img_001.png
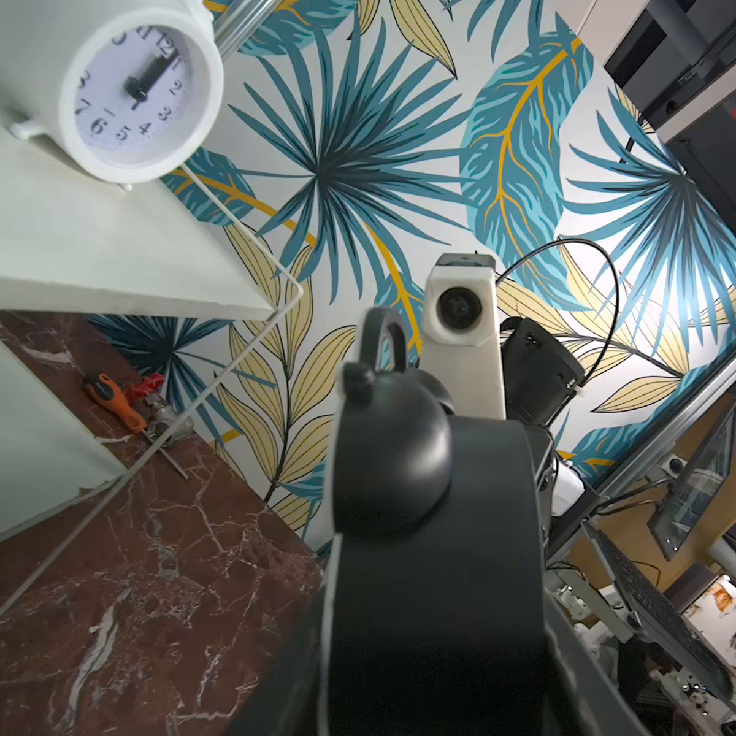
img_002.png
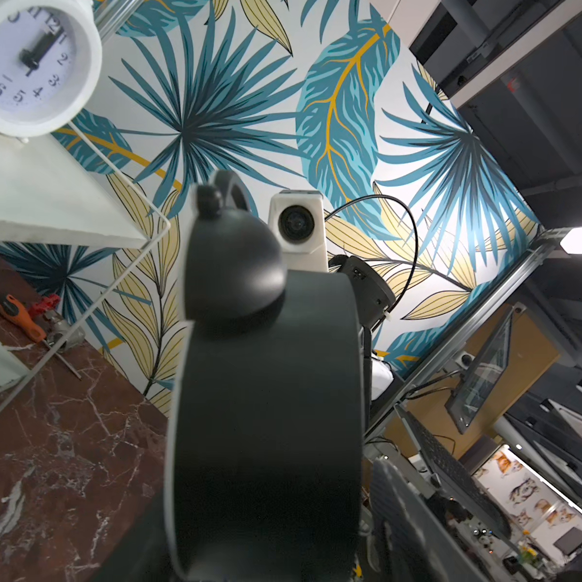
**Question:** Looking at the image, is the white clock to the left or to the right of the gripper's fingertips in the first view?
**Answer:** left

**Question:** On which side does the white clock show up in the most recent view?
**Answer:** left

